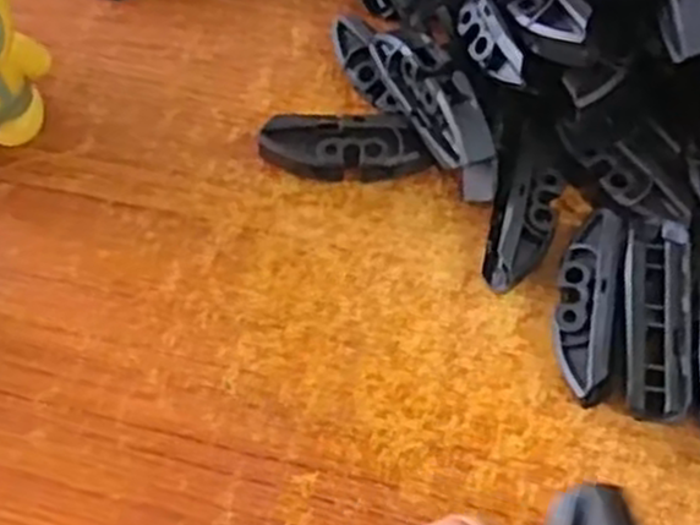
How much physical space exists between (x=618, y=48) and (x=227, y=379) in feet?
0.61

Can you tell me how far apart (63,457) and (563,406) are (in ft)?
0.58

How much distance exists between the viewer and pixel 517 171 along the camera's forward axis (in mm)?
355

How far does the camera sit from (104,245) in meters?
0.36

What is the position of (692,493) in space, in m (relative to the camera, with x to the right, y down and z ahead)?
(0.115, 0.078, 0.319)

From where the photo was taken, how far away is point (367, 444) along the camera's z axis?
32.6 cm

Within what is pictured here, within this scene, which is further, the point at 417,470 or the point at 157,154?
the point at 157,154

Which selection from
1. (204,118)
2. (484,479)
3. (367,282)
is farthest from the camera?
(204,118)

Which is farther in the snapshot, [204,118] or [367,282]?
[204,118]

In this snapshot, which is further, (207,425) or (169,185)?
(169,185)

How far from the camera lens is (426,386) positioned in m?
0.34

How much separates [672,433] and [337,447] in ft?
0.38

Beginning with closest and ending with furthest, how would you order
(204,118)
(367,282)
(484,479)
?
(484,479) → (367,282) → (204,118)

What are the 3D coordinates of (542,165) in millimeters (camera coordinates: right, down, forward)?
(72, -36, 358)

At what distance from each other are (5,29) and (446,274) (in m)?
0.18

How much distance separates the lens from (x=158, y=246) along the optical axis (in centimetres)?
36.3

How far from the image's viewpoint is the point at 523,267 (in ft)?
1.13

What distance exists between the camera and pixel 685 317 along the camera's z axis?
1.076 feet

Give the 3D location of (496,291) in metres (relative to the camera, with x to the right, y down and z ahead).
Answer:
(0.054, 0.011, 0.352)

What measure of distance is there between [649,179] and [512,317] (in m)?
0.07

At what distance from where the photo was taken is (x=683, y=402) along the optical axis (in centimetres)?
31.9

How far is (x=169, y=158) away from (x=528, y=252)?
5.85 inches

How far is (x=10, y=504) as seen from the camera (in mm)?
315
